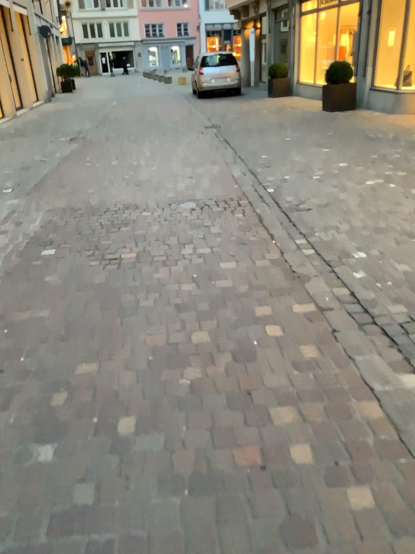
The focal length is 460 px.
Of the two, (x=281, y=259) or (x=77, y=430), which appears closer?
(x=77, y=430)

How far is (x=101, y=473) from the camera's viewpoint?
5.25 ft

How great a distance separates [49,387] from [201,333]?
0.79 meters

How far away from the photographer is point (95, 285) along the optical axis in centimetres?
300

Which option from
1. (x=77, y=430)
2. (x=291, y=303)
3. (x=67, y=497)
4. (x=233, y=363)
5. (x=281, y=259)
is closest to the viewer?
(x=67, y=497)

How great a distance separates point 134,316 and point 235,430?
1058 millimetres

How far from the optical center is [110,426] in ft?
5.94

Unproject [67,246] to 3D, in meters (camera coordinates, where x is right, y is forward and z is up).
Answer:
(-1.13, 3.71, 0.20)

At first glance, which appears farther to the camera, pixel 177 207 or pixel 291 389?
pixel 177 207

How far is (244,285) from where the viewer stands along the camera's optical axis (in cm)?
290

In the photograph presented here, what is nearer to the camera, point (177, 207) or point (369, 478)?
point (369, 478)

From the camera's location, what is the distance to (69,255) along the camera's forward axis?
3.53m

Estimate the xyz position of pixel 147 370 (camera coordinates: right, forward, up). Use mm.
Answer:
(-279, 2141, -463)

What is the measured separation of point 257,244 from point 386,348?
1531mm

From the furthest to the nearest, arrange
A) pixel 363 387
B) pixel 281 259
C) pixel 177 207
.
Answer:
pixel 177 207 → pixel 281 259 → pixel 363 387

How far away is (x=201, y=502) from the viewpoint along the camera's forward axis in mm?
1474

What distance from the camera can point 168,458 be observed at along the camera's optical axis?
1.65 metres

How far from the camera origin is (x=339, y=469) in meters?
1.58

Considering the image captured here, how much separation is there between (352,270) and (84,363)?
1.82m

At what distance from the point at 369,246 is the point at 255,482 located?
230 centimetres

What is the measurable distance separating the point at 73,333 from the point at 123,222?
74.1 inches

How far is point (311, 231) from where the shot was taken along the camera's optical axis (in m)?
3.76

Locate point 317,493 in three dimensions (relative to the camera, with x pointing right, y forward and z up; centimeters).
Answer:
(36, 149, -72)
